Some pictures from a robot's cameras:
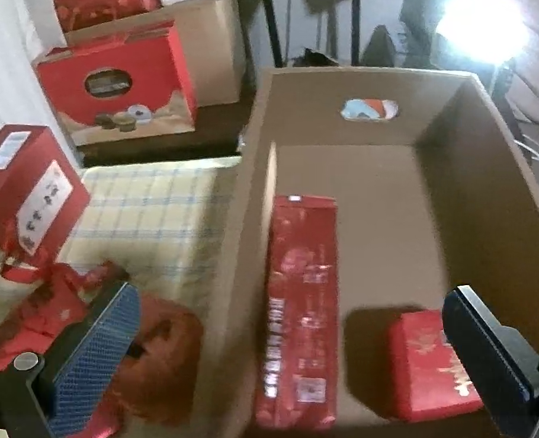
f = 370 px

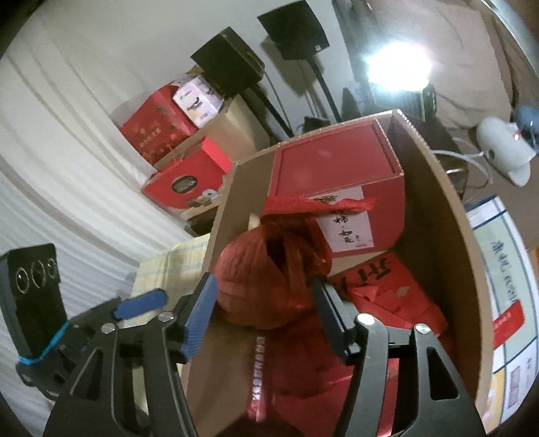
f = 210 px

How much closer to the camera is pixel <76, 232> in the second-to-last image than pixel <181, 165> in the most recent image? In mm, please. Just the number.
222
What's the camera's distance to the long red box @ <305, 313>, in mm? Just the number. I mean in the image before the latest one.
269
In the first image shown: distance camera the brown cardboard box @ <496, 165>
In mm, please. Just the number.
282
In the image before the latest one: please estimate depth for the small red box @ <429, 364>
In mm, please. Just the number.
199
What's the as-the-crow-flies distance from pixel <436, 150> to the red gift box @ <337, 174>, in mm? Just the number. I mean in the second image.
262
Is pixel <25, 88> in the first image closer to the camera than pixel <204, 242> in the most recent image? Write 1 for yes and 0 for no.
0
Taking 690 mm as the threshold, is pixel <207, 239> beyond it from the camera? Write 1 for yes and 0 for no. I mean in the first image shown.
0
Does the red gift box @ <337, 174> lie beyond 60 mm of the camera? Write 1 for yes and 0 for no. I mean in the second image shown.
1
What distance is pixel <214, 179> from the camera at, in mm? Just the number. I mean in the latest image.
649
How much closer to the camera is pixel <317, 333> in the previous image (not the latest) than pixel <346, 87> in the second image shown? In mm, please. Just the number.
428
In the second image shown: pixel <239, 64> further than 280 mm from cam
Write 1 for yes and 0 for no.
1
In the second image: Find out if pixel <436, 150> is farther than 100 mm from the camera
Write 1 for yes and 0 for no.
1
